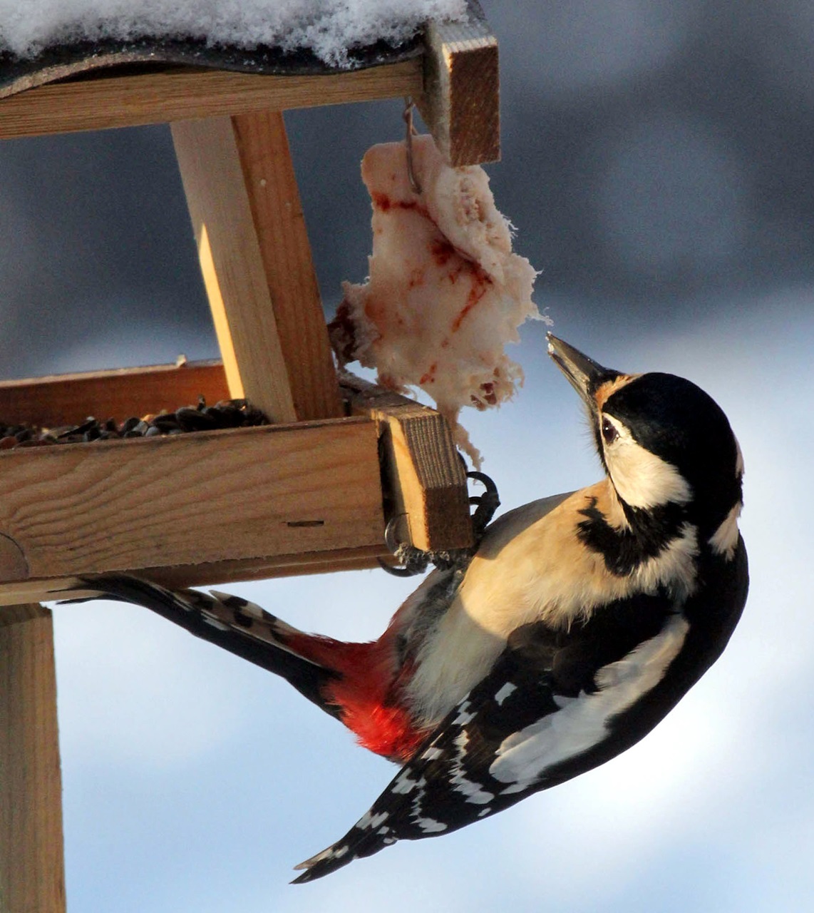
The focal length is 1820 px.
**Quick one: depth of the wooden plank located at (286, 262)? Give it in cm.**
47.5 cm

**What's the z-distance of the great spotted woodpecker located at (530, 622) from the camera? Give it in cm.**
49.5 cm

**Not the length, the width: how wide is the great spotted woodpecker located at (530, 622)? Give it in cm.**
6.8 cm

